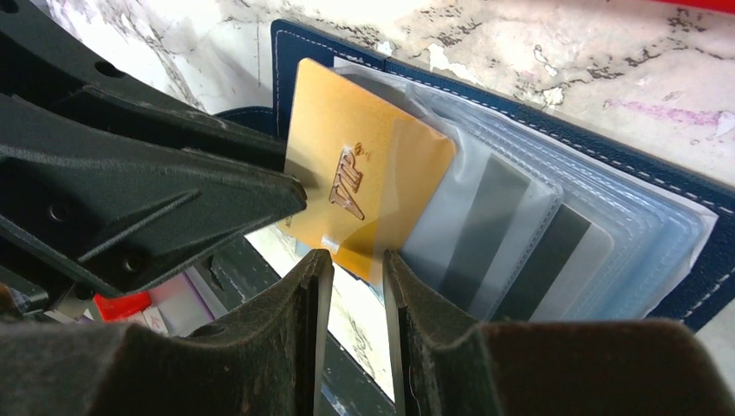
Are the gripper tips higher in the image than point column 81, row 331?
Yes.
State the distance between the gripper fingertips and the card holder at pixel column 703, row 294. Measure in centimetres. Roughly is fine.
I'd put it at 10 cm.
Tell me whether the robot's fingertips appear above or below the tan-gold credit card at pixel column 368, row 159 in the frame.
The robot's fingertips appear below the tan-gold credit card at pixel column 368, row 159 in the frame.
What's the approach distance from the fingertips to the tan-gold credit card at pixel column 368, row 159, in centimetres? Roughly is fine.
2 cm or so.
